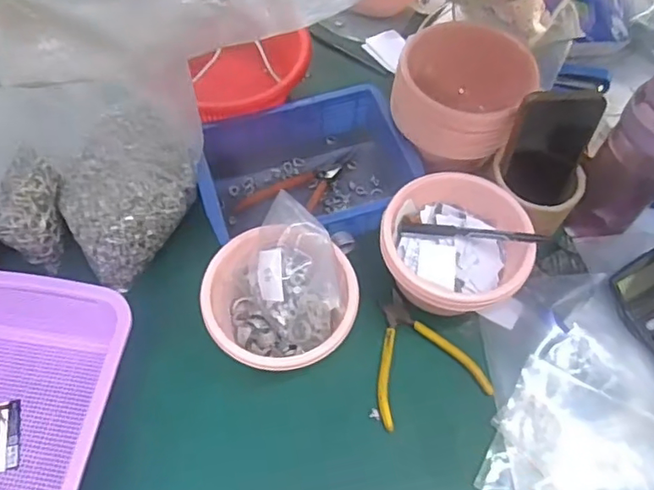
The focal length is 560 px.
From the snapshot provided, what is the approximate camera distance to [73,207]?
612 millimetres

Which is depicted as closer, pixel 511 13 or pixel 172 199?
pixel 172 199

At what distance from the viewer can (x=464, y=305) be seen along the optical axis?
1.896 feet

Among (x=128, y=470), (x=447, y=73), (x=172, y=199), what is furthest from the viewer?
(x=447, y=73)

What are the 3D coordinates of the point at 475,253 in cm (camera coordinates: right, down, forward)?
(15.8, 0.9, 61.3)

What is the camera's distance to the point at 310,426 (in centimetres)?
61.2

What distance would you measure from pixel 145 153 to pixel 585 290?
520 millimetres

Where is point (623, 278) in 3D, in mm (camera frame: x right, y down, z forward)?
(315, 36, 618)

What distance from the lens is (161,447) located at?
1.857 ft

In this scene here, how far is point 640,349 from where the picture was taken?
612 millimetres

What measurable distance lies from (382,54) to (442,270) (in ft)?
1.30

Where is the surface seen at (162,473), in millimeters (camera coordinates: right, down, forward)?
(-167, 229, 558)

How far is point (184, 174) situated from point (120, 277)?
0.448 feet

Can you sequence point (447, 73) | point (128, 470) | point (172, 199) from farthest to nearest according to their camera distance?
point (447, 73) > point (172, 199) > point (128, 470)

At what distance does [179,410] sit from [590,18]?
0.72m

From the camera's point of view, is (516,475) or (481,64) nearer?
(516,475)

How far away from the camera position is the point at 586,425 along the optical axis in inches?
23.02

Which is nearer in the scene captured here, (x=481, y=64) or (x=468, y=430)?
(x=468, y=430)

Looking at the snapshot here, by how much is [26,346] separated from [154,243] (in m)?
0.17

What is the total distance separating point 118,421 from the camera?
554 mm

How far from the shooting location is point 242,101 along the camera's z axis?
68.9 centimetres

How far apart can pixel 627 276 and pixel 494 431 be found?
0.719ft

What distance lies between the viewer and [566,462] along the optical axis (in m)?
0.57
